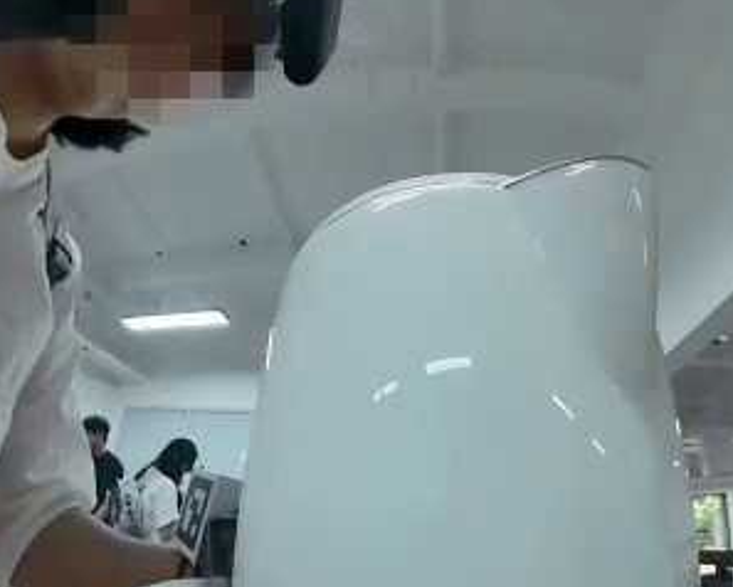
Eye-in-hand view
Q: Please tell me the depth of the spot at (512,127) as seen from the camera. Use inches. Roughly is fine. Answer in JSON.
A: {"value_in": 102}
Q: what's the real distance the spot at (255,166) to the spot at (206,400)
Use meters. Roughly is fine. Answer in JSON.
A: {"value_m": 2.76}
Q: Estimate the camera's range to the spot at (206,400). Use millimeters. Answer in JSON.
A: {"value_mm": 4367}
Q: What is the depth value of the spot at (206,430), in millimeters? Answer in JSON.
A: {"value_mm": 4134}
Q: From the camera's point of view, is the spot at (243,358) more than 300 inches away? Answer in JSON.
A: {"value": false}
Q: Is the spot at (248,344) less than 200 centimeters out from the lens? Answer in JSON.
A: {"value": false}
